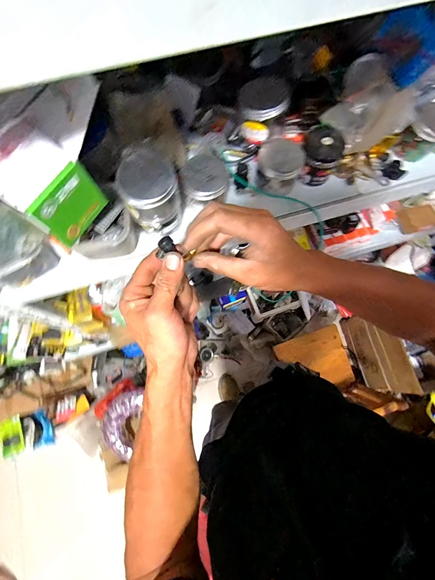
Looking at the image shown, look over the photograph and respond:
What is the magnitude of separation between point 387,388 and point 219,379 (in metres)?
0.83

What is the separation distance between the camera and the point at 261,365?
138.5 cm

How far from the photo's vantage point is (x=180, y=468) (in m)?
0.30

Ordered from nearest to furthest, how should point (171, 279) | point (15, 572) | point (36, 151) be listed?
point (171, 279) → point (36, 151) → point (15, 572)

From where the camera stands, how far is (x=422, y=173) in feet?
1.71

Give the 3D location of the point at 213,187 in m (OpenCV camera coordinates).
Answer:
(-0.007, -0.178, 0.462)

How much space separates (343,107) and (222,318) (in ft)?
3.86

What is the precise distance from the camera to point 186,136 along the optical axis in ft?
1.88

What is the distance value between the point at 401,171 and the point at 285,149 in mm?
243

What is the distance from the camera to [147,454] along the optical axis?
0.956ft

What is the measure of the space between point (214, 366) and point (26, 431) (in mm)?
1001

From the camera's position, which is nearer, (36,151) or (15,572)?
(36,151)

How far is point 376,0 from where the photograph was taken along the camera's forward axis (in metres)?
0.21

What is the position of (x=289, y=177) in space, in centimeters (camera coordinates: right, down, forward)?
(13.4, -21.0, 49.5)

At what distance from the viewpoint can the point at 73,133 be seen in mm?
321

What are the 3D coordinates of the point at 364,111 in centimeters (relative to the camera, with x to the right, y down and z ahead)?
(26.8, -32.6, 48.3)

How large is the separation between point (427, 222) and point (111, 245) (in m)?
0.95

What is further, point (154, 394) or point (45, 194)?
point (45, 194)

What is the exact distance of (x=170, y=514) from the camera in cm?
29.1

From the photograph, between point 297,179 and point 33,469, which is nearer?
point 297,179

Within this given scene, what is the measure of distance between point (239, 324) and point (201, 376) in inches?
13.78

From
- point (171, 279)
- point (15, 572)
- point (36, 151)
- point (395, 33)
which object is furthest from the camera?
point (15, 572)

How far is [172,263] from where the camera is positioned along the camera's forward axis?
27.0cm
